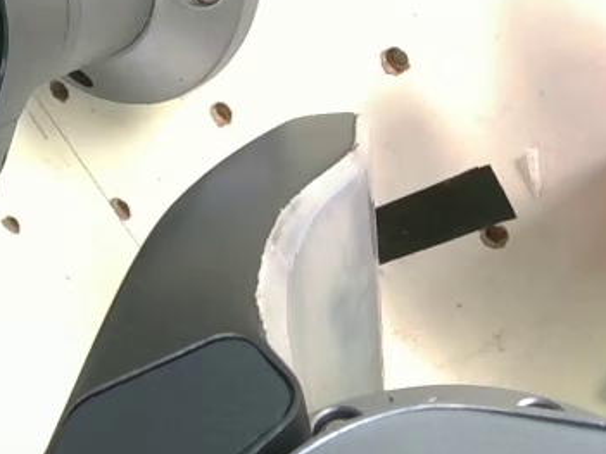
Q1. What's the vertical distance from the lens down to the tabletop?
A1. roughly 186 mm

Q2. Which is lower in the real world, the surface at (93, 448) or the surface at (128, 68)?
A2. the surface at (128, 68)

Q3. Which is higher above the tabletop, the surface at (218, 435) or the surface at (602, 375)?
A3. the surface at (218, 435)

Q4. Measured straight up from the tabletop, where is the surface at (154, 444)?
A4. roughly 151 mm

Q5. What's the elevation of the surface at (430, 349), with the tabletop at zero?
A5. roughly 0 mm

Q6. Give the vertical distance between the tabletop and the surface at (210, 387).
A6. roughly 144 mm

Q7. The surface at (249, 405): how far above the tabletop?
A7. roughly 145 mm

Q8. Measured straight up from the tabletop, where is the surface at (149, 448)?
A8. roughly 151 mm

